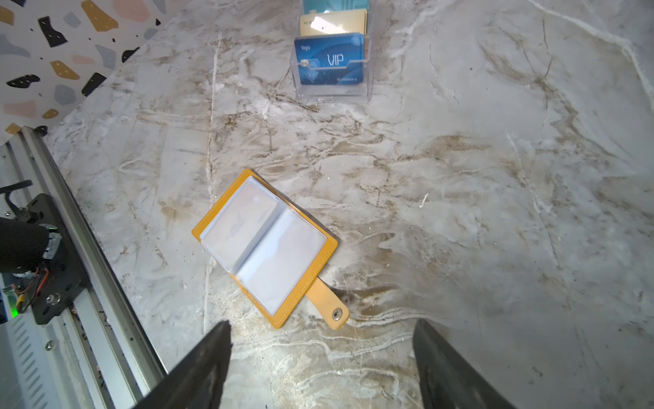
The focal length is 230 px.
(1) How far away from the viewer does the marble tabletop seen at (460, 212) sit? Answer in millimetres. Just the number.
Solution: 236
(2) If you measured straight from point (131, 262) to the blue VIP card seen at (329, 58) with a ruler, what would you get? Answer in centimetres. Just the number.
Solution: 35.8
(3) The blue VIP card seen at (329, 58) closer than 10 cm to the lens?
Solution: No.
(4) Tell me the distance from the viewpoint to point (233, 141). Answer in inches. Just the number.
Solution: 13.1
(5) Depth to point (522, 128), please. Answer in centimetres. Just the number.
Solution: 25.2
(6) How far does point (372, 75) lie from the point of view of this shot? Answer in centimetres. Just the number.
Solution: 32.0
